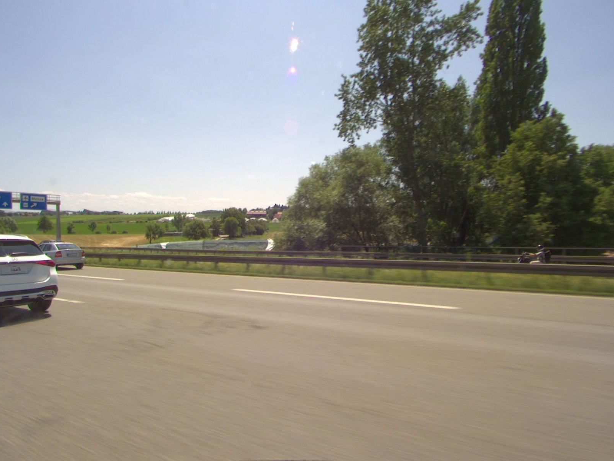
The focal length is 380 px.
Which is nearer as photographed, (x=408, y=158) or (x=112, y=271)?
(x=112, y=271)

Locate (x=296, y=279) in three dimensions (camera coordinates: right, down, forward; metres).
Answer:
(-0.44, 1.88, 14.98)

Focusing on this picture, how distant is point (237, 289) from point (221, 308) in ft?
10.9

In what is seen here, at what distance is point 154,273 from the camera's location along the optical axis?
17589mm

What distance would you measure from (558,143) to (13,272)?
36292 millimetres

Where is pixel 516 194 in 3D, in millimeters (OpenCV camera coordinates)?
(15768, -2569, 29513)

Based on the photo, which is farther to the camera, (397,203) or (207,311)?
(397,203)

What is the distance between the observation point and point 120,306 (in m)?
8.52

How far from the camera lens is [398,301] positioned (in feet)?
31.7

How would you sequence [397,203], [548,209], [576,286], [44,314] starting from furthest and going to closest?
1. [397,203]
2. [548,209]
3. [576,286]
4. [44,314]

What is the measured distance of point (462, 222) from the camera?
49.4m

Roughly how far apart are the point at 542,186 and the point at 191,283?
28719 millimetres

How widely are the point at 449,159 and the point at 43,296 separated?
44.5 metres

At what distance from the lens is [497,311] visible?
843 centimetres

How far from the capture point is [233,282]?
1375 centimetres

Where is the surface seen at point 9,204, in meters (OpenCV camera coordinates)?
(-45.47, -3.85, 55.01)

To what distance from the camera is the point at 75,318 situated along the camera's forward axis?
718cm

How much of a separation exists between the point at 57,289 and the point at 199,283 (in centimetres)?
714

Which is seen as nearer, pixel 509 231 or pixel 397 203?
pixel 509 231

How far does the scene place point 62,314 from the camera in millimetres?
7170

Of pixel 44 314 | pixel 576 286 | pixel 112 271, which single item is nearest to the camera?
pixel 44 314

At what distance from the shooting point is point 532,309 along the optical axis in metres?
8.68

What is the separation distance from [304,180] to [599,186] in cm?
2413
